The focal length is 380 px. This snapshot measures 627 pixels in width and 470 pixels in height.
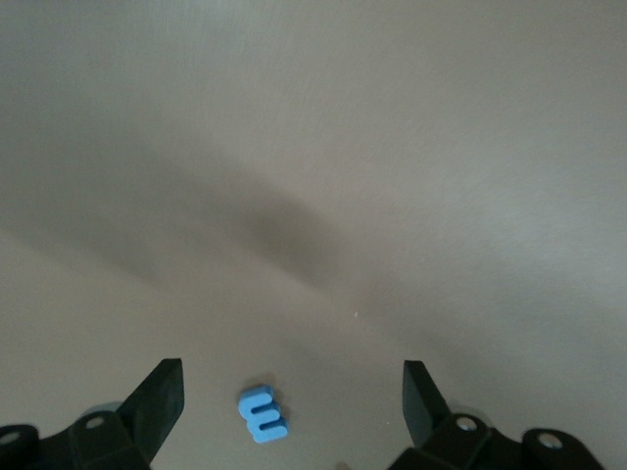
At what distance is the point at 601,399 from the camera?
9.93 inches

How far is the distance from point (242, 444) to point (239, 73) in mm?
239

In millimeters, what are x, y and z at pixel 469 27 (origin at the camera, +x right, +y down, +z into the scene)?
(77, -107, 190)

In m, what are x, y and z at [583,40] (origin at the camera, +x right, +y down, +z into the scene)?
(0.135, -0.101, 0.191)

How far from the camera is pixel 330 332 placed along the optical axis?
0.238 metres

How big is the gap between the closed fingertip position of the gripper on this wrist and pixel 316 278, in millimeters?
75

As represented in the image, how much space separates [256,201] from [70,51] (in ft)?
0.398

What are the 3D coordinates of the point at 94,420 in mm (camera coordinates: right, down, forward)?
(-62, 51, 105)

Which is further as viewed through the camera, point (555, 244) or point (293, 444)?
point (293, 444)

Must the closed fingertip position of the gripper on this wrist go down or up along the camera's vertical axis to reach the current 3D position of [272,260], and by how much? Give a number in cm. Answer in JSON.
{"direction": "up", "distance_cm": 4.9}

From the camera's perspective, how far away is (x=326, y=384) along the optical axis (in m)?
0.249

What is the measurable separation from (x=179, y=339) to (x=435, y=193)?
0.180 metres

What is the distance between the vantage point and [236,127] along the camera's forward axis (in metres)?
0.204

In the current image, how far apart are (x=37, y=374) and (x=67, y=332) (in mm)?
40

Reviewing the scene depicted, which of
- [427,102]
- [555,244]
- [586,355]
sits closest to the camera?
[427,102]

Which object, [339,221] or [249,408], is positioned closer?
[339,221]

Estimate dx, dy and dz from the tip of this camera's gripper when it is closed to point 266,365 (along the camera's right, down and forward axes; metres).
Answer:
(-0.022, 0.020, 0.081)

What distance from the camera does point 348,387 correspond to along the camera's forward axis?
250mm

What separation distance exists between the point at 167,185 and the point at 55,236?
0.248ft

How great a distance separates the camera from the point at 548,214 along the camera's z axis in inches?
8.53

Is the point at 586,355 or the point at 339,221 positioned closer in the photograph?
the point at 339,221

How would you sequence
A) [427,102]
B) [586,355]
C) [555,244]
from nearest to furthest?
[427,102], [555,244], [586,355]

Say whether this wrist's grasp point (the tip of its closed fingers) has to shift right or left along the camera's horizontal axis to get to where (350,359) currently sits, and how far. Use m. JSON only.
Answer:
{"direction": "right", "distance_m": 0.032}

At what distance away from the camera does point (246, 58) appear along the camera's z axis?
0.194m

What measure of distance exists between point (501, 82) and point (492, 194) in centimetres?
5.9

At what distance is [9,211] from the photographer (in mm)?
217

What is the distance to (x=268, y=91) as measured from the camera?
7.82 inches
